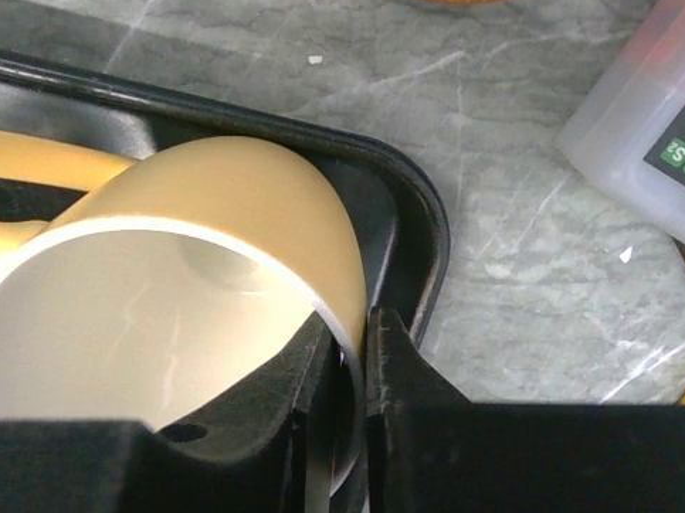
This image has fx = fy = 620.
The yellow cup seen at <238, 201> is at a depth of 0.124 metres.
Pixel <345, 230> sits 0.152 metres from the camera.
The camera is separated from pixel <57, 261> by 0.135 metres.
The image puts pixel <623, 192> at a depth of 0.168 metres.
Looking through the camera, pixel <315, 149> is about 0.191 metres away.
